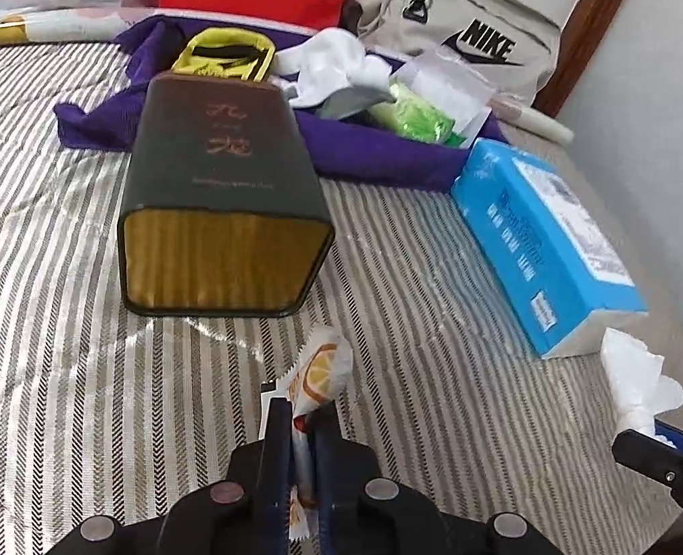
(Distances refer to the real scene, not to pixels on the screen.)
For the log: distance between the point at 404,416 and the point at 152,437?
Just about 11 centimetres.
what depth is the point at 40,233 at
About 17 centimetres from the camera.
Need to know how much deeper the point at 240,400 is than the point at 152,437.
Around 2 centimetres deeper.
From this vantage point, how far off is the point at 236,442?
I'd estimate 15 centimetres.
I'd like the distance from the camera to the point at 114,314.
Estimated at 16 centimetres.
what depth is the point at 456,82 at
Roughly 37 centimetres.
